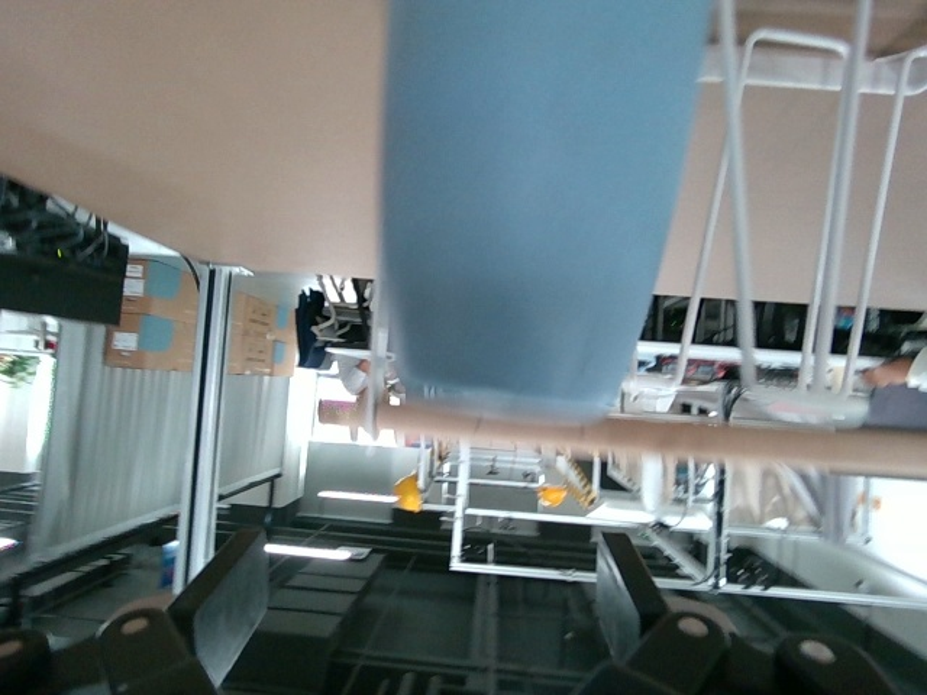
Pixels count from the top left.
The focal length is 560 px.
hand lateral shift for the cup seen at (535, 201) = 1.2 inches to the right
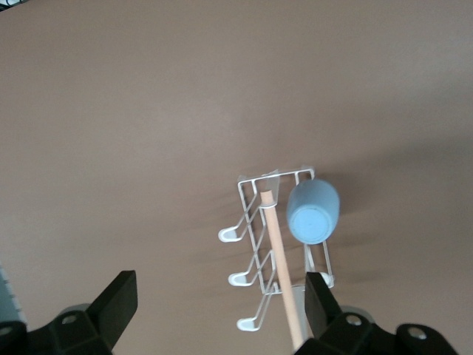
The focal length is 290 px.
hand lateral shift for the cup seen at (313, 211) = 4.0 inches to the right
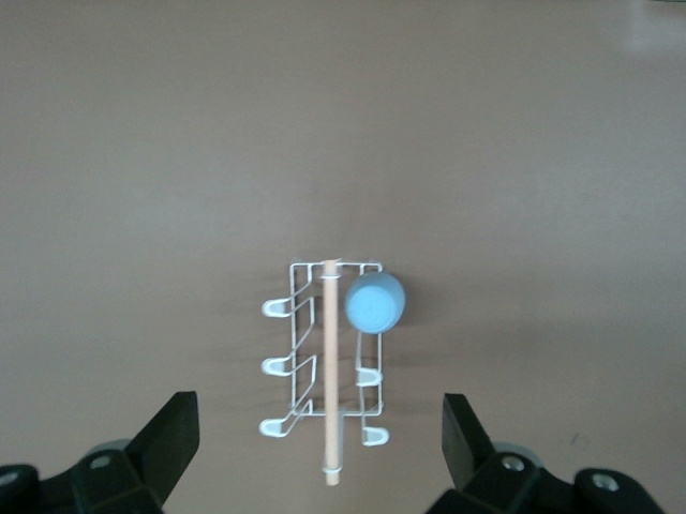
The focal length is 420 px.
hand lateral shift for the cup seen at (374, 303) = 1.6 inches to the right
